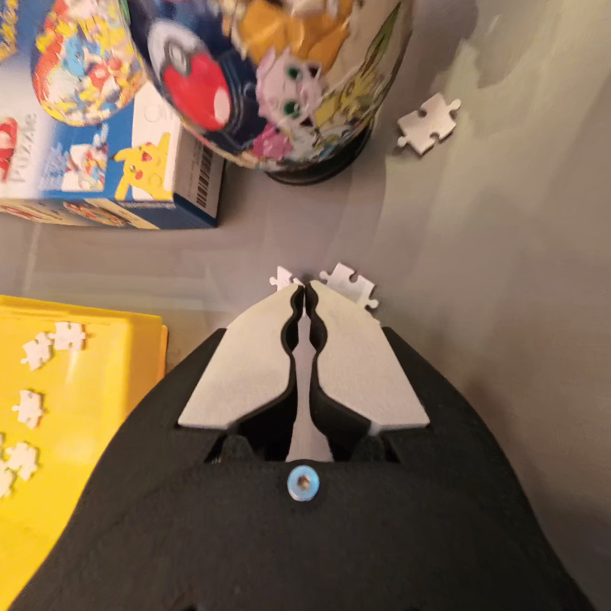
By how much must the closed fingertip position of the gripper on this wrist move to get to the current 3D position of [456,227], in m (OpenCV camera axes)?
(0.092, -0.037, 0.013)

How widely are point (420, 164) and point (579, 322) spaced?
0.126 meters

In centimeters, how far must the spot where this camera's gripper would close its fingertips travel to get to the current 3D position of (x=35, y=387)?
28.0

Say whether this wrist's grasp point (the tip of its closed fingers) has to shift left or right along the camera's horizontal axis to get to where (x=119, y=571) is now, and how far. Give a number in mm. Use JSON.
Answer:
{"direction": "left", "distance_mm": 29}

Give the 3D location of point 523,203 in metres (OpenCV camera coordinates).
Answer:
(0.125, -0.059, 0.148)

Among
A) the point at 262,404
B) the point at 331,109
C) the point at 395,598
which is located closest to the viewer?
the point at 395,598

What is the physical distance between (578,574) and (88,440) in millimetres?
334

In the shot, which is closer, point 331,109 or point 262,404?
point 262,404

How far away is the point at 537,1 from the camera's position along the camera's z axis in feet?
0.503

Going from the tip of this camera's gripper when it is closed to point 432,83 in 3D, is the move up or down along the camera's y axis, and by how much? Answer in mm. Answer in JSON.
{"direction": "up", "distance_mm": 133}

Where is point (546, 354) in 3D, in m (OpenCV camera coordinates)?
(0.131, 0.027, 0.139)

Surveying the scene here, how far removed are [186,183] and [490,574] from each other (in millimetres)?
203

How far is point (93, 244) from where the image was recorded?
0.766ft

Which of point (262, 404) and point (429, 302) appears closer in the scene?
point (262, 404)

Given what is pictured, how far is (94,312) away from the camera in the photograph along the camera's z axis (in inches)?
5.46

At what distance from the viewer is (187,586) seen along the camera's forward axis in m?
0.038

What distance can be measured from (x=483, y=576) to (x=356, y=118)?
0.148 meters

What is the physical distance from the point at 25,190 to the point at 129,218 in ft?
0.227

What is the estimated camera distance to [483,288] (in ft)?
0.491

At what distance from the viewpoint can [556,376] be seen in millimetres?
138

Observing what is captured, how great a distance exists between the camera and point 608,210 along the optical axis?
13.7 cm

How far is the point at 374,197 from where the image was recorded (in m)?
0.170

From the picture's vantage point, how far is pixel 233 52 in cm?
8.5

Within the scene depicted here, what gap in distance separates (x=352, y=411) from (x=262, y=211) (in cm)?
16.5

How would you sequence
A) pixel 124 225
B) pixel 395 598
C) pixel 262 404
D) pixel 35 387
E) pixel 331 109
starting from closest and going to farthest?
1. pixel 395 598
2. pixel 262 404
3. pixel 331 109
4. pixel 124 225
5. pixel 35 387

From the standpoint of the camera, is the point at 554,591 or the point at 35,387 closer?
the point at 554,591

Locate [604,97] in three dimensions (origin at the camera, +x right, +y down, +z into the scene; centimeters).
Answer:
(16.5, -11.4, 14.1)
